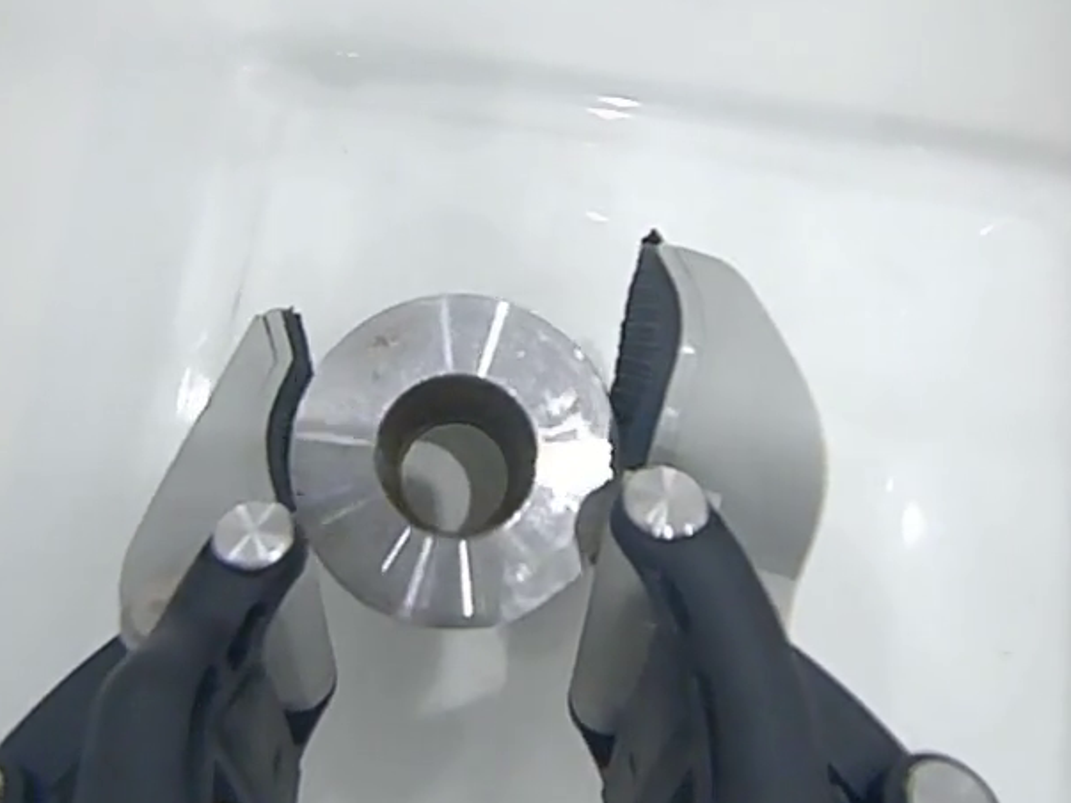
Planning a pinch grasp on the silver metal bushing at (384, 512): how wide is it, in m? 0.036
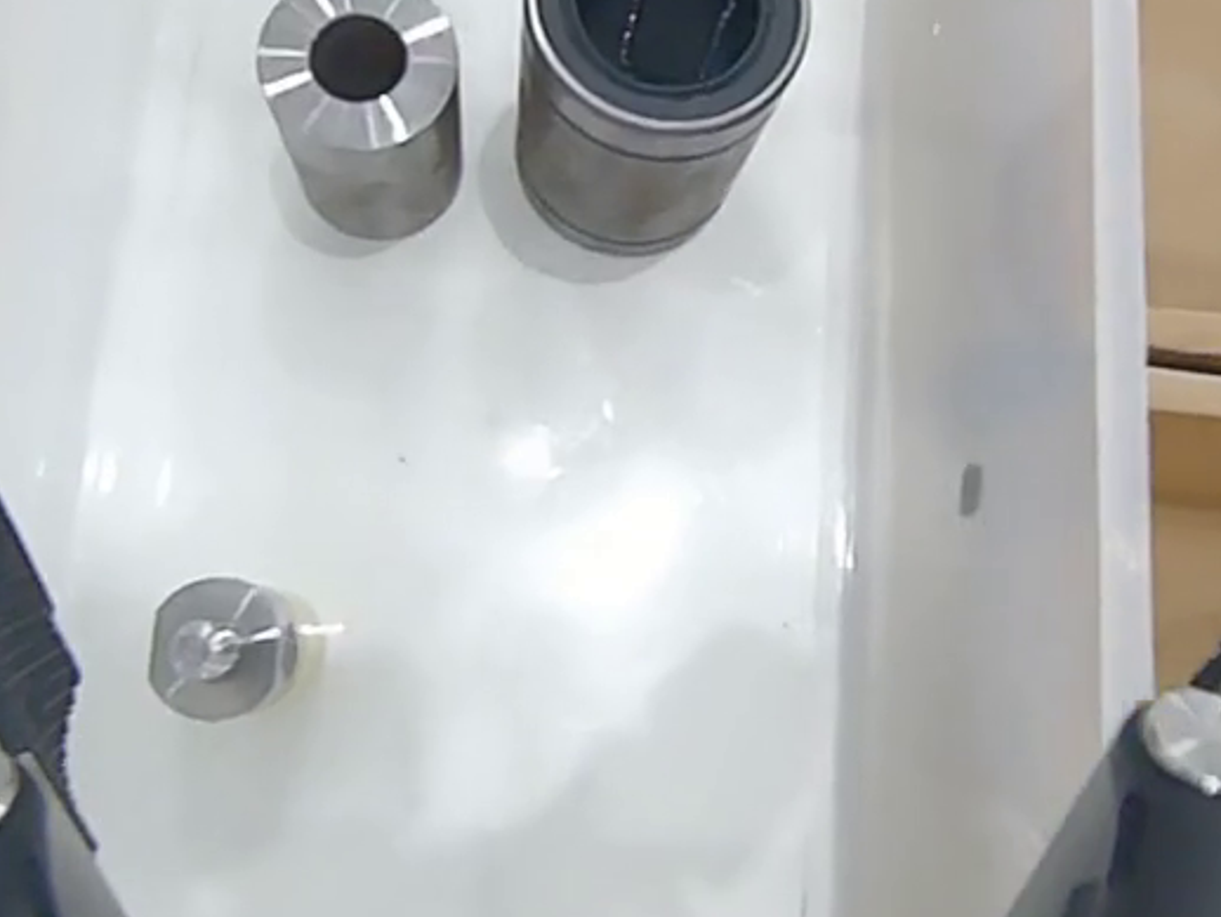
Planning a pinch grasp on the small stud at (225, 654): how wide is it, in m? 0.027
